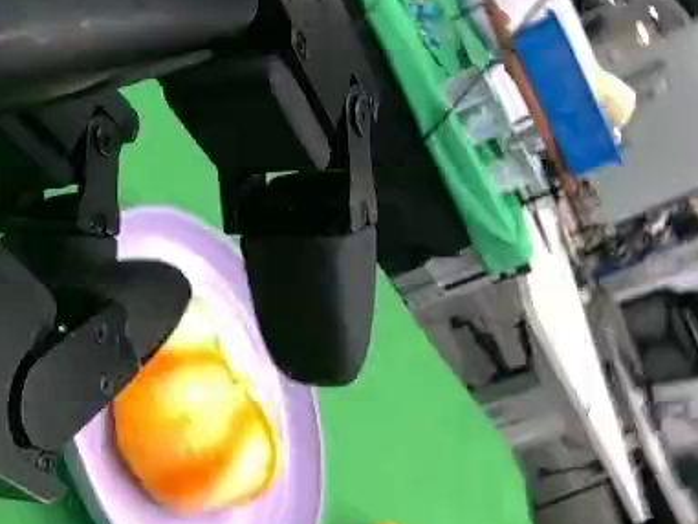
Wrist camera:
Prompt: How far does pixel column 561, row 321 lie from the point of view of this shot? No need to be exact.
Response: 131 centimeters

Prompt: Tell me the distance from the camera to pixel column 273, row 488. No need to be exact.
Response: 39 centimeters

Prompt: What's the distance to pixel column 229, row 385 from the camera position? No need to be exact.
Response: 32 centimeters

Prompt: Say which is more distant from the camera: pixel column 440, row 328 or pixel column 381, row 255.
Response: pixel column 440, row 328

Prompt: What distance separates pixel column 405, row 314 from the camera? No need to be exact.
Response: 76 centimeters

Prompt: I want to know how far pixel column 211, row 207 is from the camera. No need to be exact.
Response: 48 centimeters

Prompt: what is distance between pixel column 440, row 328 and pixel column 229, row 385
No need to be exact.
Response: 289 centimeters

